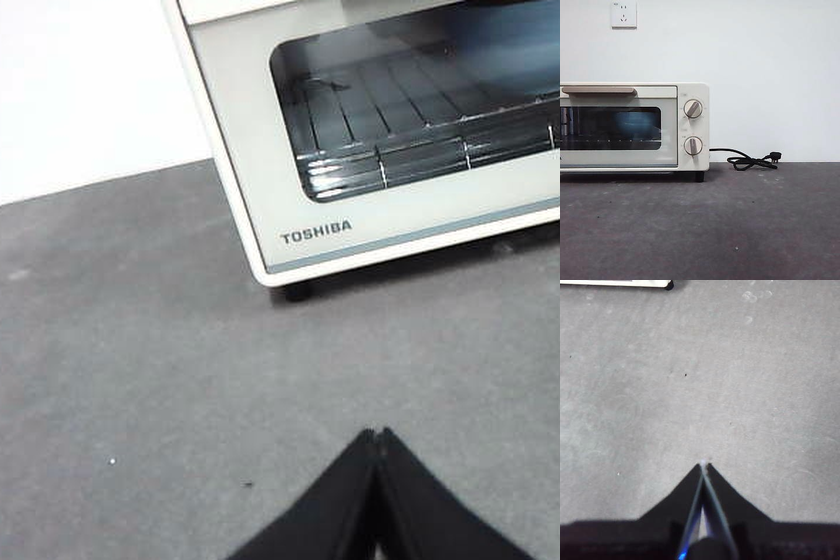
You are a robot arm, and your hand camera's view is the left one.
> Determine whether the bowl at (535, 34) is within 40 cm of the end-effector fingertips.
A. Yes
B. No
A. Yes
